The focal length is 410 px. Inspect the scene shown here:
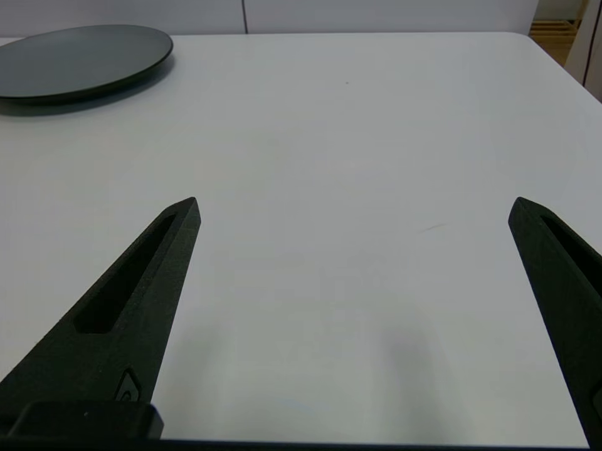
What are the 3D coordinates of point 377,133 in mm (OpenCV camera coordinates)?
(68, -81, 354)

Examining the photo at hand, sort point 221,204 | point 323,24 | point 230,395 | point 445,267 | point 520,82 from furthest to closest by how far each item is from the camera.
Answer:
point 323,24
point 520,82
point 221,204
point 445,267
point 230,395

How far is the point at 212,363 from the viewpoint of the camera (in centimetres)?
20.5

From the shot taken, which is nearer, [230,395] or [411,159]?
[230,395]

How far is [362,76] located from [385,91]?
0.043 meters

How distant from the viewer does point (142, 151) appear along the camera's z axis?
0.344m

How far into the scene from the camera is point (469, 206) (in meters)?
0.282

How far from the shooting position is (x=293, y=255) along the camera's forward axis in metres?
0.255

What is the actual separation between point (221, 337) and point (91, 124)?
26.9 cm

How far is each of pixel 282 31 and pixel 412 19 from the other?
17.6 centimetres

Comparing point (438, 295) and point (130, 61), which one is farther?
point (130, 61)

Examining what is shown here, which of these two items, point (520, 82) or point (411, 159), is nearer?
point (411, 159)

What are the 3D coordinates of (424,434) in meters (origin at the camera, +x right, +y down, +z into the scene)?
(0.056, 0.094, 0.178)

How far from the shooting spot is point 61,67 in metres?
0.454

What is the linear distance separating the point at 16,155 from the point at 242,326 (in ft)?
0.870

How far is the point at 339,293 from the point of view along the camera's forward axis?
0.232m

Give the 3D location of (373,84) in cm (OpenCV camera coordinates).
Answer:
(7.8, -15.1, 42.9)

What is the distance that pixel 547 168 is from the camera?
31.0 cm

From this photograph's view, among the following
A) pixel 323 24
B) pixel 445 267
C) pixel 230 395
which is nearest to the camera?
pixel 230 395

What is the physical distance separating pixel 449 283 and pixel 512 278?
3.8 cm

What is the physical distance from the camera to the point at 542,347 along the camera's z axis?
0.666 feet

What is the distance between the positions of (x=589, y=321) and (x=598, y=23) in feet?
3.942

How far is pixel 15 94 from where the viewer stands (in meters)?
0.395
